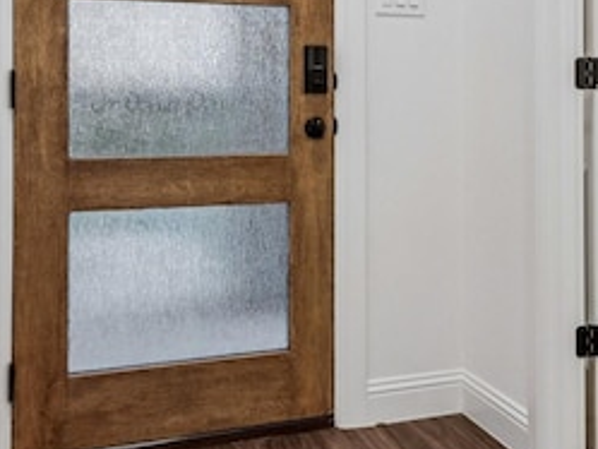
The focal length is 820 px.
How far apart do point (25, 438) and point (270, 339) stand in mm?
713

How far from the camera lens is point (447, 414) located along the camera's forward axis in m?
2.74

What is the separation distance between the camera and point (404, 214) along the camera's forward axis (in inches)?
105

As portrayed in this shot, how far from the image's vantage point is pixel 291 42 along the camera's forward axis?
249 centimetres

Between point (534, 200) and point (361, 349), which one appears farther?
point (361, 349)

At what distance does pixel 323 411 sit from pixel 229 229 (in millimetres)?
647

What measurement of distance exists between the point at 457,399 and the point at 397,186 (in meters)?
0.74

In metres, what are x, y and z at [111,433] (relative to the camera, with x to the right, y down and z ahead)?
(-0.52, 0.58, 2.50)

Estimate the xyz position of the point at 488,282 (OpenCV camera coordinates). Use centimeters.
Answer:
(60, 18, 255)

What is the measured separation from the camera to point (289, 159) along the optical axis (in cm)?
253

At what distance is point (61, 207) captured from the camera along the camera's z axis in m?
2.40

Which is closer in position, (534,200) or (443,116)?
(534,200)

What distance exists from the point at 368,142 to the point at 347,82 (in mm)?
204

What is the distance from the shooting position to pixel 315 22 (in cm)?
249

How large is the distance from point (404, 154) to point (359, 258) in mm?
362

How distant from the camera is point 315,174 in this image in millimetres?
2555

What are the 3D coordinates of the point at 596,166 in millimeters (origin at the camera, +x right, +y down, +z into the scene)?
(836, -159, 2212)

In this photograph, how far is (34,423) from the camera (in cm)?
245

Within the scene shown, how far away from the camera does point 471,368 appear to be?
8.84ft

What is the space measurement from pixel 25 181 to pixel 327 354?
1030 millimetres
